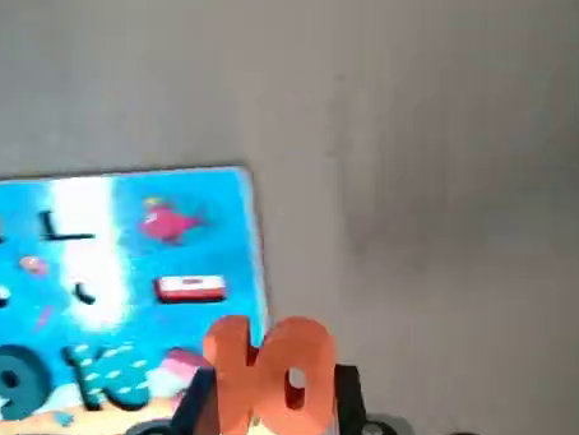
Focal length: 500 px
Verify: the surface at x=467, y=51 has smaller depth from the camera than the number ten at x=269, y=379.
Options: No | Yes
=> No
